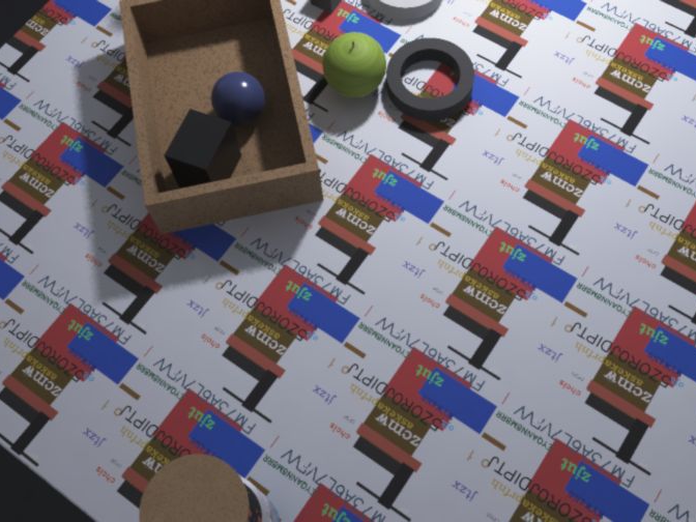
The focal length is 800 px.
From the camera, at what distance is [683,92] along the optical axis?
1.013 m

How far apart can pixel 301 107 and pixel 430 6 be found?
0.263 metres

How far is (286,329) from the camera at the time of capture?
908 millimetres

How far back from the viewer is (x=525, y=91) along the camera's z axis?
102.3cm

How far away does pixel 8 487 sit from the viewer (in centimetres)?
176.6

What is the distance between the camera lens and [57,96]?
1048 mm

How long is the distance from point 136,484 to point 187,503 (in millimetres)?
249

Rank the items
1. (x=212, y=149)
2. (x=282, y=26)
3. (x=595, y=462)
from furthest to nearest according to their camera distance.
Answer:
(x=282, y=26)
(x=212, y=149)
(x=595, y=462)

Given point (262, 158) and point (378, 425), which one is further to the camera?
point (262, 158)

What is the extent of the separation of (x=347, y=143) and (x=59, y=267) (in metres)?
0.381

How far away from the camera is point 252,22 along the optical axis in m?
1.080

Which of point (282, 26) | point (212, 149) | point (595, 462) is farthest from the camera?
point (282, 26)

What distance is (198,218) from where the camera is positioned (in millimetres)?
945

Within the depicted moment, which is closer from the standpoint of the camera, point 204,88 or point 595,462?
point 595,462

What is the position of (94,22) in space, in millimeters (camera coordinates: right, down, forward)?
(-348, -328, 1095)

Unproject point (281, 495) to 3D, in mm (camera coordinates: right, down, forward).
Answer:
(-70, 246, 836)

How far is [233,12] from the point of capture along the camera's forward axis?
1.057 meters

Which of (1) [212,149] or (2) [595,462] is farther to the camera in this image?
(1) [212,149]

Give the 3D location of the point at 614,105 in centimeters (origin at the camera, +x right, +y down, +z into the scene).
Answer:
(33.7, -19.7, 101.0)

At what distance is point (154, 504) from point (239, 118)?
50.6 centimetres

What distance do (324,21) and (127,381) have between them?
1.777ft

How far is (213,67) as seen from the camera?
105.3cm

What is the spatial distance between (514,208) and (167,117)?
1.489ft
